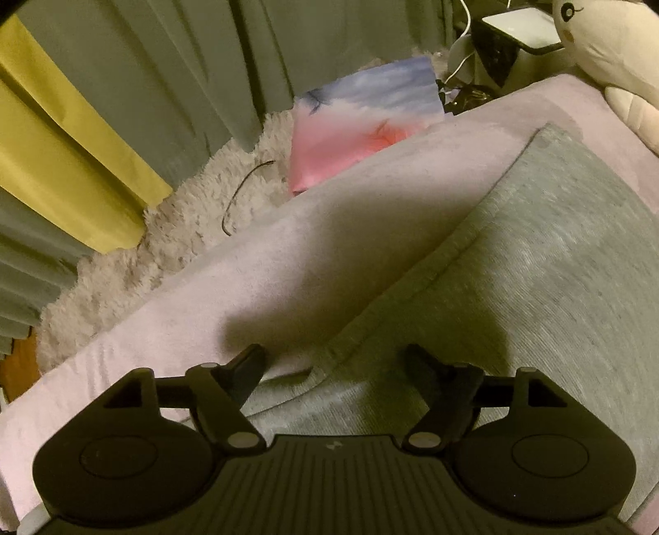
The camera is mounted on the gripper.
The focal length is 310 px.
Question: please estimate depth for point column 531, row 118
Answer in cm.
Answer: 16.4

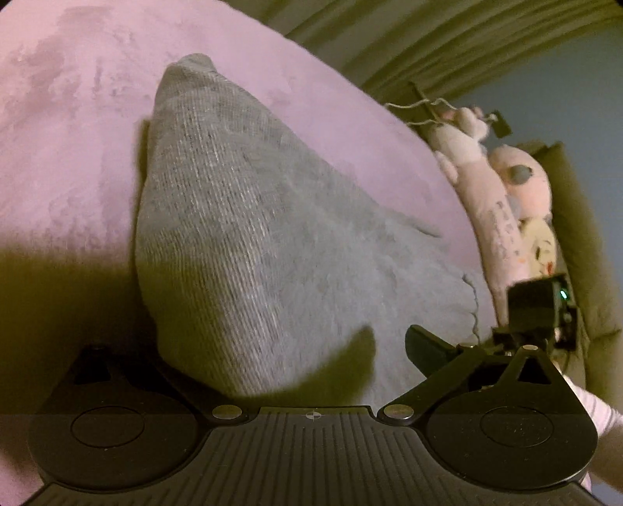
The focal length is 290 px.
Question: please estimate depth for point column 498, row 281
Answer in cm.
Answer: 68.5

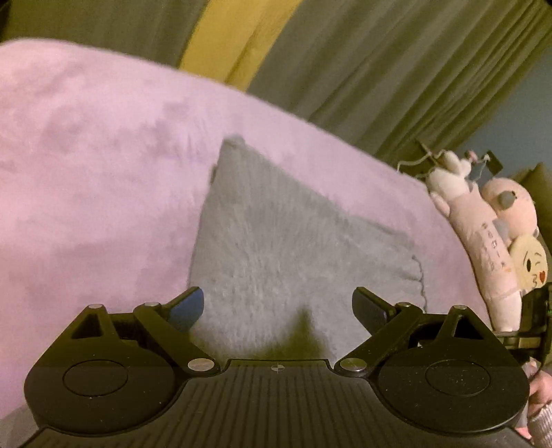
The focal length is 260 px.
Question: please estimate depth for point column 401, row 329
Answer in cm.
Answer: 7.6

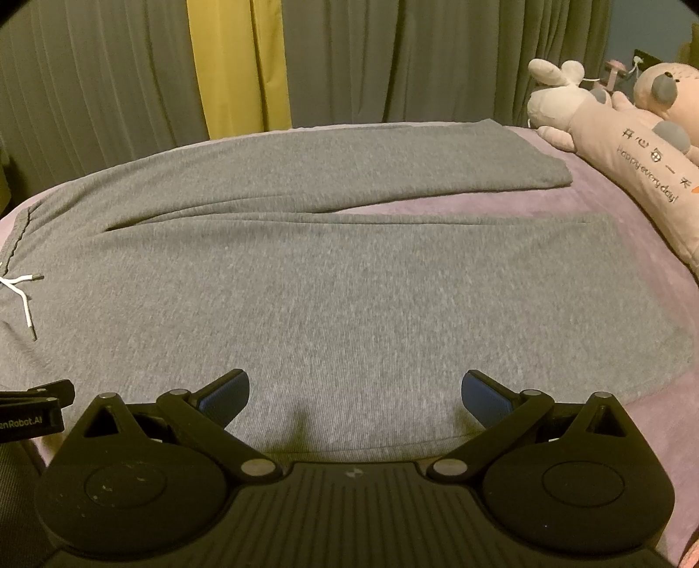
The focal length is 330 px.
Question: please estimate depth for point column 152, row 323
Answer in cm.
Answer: 22.1

